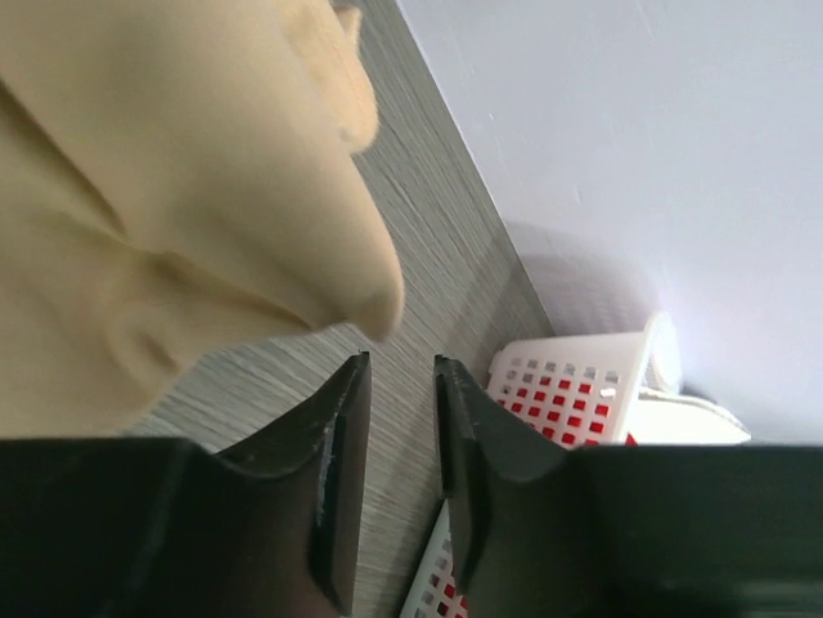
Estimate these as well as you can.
<question>Find which of the tan cloth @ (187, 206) and the basket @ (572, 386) is closer to the robot's fingertips.
(A) the basket
(B) the tan cloth</question>
<answer>B</answer>
